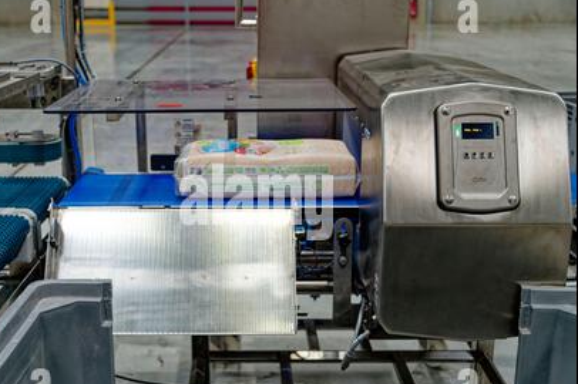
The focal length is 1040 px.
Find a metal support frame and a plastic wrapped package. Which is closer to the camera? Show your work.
Metal support frame: pixel (336, 357), depth ≈ 280.2 cm
Plastic wrapped package: pixel (266, 168), depth ≈ 238.0 cm
Depths: 238.0 < 280.2
Closer: plastic wrapped package
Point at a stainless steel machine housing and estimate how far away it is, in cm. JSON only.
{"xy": [449, 209], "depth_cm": 206.2}
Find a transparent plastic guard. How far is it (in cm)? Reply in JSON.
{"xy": [204, 96], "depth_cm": 264.3}
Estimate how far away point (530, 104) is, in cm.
209.8
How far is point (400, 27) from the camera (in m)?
2.890
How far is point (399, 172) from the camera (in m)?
2.078
